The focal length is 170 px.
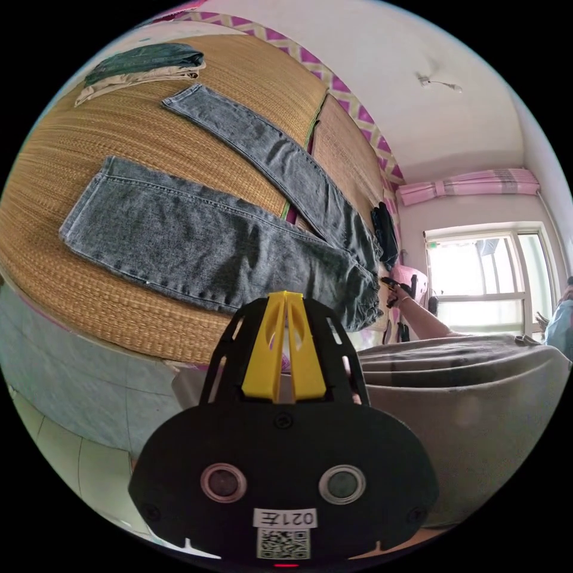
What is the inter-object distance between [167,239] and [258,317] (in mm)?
222

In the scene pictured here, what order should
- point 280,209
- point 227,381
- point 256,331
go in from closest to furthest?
point 227,381, point 256,331, point 280,209

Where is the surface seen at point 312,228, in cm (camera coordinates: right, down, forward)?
(6.9, -18.2, 45.8)

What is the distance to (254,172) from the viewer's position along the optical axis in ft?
1.08

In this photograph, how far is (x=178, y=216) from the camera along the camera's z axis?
0.22 meters

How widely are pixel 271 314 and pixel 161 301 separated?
203 mm

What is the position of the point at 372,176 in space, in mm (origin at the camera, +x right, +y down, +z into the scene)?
(656, -894, 1031)

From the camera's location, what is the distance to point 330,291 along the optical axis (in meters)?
0.51

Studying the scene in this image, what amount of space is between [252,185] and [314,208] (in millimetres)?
213

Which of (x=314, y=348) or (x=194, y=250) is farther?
(x=194, y=250)

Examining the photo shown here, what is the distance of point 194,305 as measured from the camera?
0.24 metres

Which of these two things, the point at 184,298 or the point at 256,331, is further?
the point at 184,298

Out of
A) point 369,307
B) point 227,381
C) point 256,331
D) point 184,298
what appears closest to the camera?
point 227,381

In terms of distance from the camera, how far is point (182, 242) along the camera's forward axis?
0.741 feet

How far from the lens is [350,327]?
0.57 meters

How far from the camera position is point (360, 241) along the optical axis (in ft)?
2.14

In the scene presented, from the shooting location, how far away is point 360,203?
0.75m

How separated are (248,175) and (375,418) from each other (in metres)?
0.43

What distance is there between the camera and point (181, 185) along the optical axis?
0.21m

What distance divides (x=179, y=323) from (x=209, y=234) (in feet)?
0.49

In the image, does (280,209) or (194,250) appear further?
(280,209)

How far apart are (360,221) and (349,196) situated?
0.14m

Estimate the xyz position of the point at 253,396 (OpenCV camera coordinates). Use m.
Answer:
(-0.014, 0.043, 0.060)
